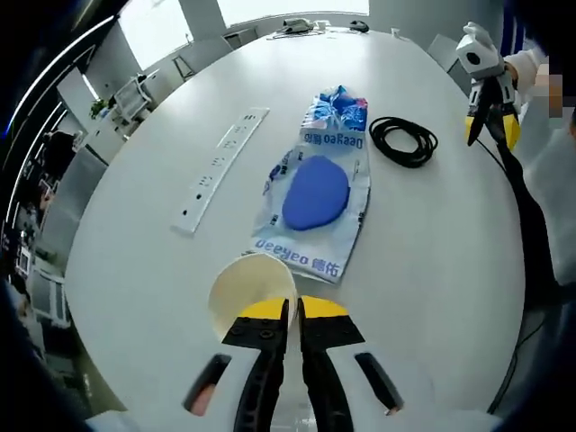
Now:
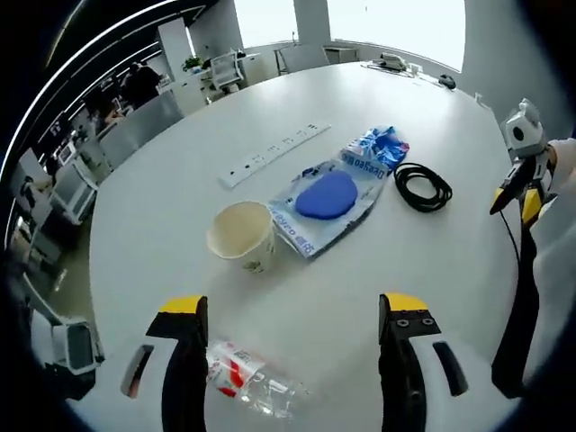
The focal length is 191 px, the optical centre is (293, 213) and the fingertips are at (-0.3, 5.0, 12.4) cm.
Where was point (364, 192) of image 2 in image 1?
[353, 170]
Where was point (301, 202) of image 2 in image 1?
[291, 215]
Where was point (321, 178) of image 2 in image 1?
[296, 173]
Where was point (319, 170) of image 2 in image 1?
[288, 165]
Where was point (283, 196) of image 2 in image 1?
[264, 218]
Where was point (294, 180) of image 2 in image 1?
[265, 191]
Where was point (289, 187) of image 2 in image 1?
[265, 203]
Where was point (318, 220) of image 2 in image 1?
[321, 228]
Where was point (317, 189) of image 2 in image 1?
[299, 189]
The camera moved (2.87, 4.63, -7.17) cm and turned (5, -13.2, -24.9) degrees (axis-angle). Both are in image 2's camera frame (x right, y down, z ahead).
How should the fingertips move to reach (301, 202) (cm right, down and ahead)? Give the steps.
Match in image 1: (291, 215)
Lens distortion: small
With the camera's turn undone = (291, 215) rotated by (-5, 13.2, 24.9) degrees = (330, 240)
Shift in y = 240 − 202 = 38 px
Pixels from centre = 240 − 213 = 27 px
Depth = (focal length × move down − pixels from centre × move ahead) ÷ shift = (191 × 4.63 − 27 × (-7.17)) ÷ 38 = (884.33 − (-193.59)) ÷ 38 = 1077.92 ÷ 38 = 28.4 cm
Right of the camera = (x − centre x) × depth ÷ focal length = (301 − 293) × 28.4 ÷ 191 = 1.2 cm
Down from the camera = (y − centre y) × depth ÷ focal length = (202 − 213) × 28.4 ÷ 191 = -1.6 cm
Offset = (right, down, depth) − fingertips = (1.2, -1.6, 28.4) − (-0.3, 5.0, 12.4) = (1.5, -6.6, 16.0) cm
Between the fingers? no
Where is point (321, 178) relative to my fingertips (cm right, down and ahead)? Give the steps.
Match in image 1: (296, 173)
Lens distortion: small
With the camera's turn undone = (296, 173) rotated by (-5, 13.2, 24.9) degrees = (353, 203)
Shift in x = 353 − 321 = 32 px
Pixels from centre = 353 − 293 = 60 px
Depth = (focal length × move right − pixels from centre × move ahead) ÷ shift = (191 × 2.87 − 60 × (-7.17)) ÷ 32 = (548.17 − (-430.2)) ÷ 32 = 978.37 ÷ 32 = 30.6 cm
Right of the camera = (x − centre x) × depth ÷ focal length = (321 − 293) × 30.6 ÷ 191 = 4.5 cm
Down from the camera = (y − centre y) × depth ÷ focal length = (178 − 213) × 30.6 ÷ 191 = -5.6 cm
Offset = (right, down, depth) − fingertips = (4.5, -5.6, 30.6) − (-0.3, 5.0, 12.4) = (4.8, -10.6, 18.2) cm
Between the fingers? no
